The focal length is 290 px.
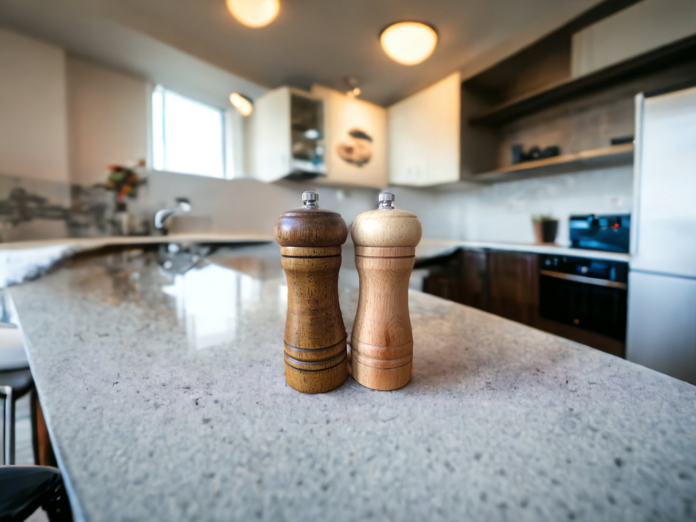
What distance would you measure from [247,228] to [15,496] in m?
2.57

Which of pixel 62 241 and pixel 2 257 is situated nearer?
pixel 2 257

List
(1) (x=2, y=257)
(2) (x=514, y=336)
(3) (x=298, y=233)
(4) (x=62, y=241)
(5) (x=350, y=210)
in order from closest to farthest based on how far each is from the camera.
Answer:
(3) (x=298, y=233), (2) (x=514, y=336), (1) (x=2, y=257), (4) (x=62, y=241), (5) (x=350, y=210)

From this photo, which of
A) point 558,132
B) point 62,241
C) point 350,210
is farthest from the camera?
point 350,210

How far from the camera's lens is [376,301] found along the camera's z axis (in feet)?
1.07

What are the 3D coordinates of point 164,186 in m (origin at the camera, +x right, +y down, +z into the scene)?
(-1.50, -0.61, 2.38)

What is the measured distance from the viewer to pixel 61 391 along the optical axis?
314 millimetres

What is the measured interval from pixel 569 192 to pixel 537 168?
0.39 metres

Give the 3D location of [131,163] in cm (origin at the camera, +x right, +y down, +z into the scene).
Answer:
(-169, -77, 227)

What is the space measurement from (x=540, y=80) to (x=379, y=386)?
308cm

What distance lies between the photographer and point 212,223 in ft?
8.56

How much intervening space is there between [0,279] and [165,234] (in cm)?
125

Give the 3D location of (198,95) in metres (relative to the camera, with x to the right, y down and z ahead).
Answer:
(-1.33, -1.47, 2.58)

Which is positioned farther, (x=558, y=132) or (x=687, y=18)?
(x=558, y=132)

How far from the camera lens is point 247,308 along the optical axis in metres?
0.69

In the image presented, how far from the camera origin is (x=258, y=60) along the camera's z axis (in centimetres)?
238

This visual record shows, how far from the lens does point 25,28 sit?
6.01ft

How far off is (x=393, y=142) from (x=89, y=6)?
2.50 meters

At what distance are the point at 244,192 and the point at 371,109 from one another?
158 centimetres

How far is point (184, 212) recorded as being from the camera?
2.46 metres

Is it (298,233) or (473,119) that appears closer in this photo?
(298,233)

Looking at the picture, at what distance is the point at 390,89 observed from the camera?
9.36 feet

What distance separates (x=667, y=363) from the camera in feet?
4.44
